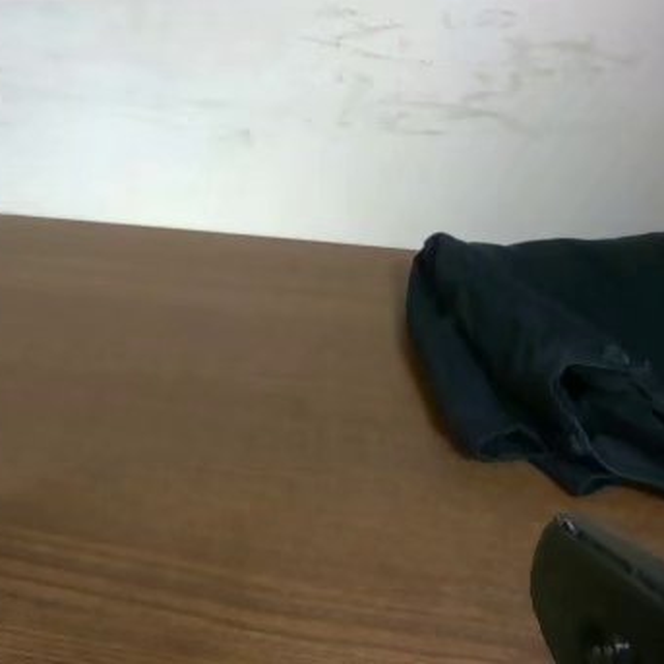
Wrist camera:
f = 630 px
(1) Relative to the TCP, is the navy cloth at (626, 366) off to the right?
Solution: Yes.
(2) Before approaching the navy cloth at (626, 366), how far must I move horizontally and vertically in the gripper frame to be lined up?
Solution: Right 0.215 m, down 0.103 m.
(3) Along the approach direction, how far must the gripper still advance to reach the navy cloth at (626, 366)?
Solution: 0.239 m.
